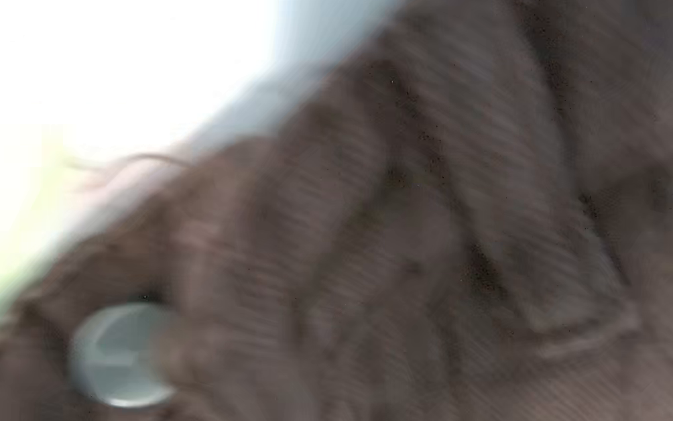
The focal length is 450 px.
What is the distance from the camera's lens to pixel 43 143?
61mm

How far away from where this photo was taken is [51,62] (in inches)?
2.28

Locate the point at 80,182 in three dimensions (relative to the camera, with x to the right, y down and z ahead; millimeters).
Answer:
(-41, -4, 66)

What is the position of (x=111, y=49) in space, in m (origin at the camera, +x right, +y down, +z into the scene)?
(-0.033, -0.022, 0.061)

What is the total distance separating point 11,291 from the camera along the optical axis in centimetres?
6.6

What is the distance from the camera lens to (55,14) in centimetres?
5.6

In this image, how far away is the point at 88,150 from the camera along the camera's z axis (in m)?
0.07

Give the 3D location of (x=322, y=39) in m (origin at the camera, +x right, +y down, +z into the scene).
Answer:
(-0.003, -0.026, 0.076)

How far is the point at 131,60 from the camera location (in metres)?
0.06

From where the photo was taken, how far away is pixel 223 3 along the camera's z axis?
6.6 centimetres

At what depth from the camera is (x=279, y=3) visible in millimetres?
70

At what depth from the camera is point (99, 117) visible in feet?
0.21
